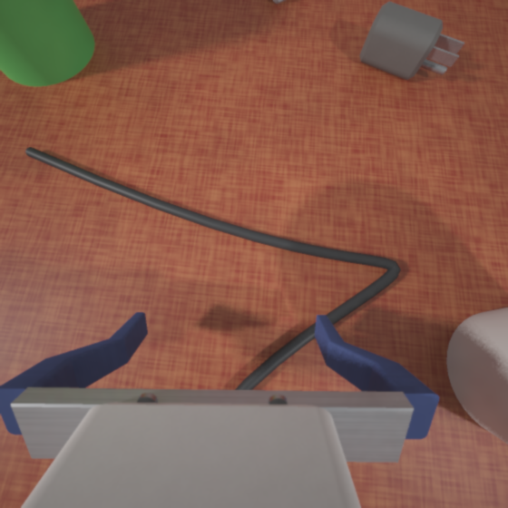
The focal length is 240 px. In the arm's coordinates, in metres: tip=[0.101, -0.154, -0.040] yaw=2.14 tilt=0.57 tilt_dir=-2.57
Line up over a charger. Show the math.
Charger: at (407, 43)
Spot straight below the gripper: (234, 323)
Error right in the image ~ 0.106 m
Error up in the image ~ 0.175 m
Image right, in the arm's axes = (cos(yaw), sin(yaw)) = (cos(2.14), sin(2.14)) = (-0.539, 0.842)
Image up, in the arm's axes = (-sin(yaw), cos(yaw)) = (-0.842, -0.539)
Move = error right * image right + error up * image up = 0.106 * (-0.539, 0.842) + 0.175 * (-0.842, -0.539) = (-0.204, -0.005) m
New position = tip + move = (0.101, -0.154) + (-0.204, -0.005) = (-0.103, -0.159) m
Distance to move = sqrt((-0.204)**2 + (-0.005)**2) = 0.204 m
Lined up already (within 0.02 m)? 0.204 >= 0.02, so no
